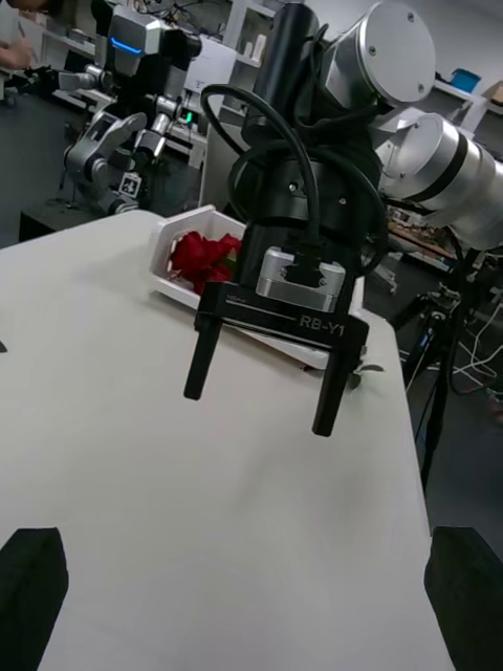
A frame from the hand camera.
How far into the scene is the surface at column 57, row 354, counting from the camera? Looks like 50.7 centimetres.
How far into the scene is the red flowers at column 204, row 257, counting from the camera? I'd estimate 71.7 centimetres.
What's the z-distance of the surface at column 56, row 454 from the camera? 39.1 centimetres from the camera.
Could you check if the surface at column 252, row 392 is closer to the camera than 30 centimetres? no
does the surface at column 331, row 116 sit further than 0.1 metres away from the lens yes
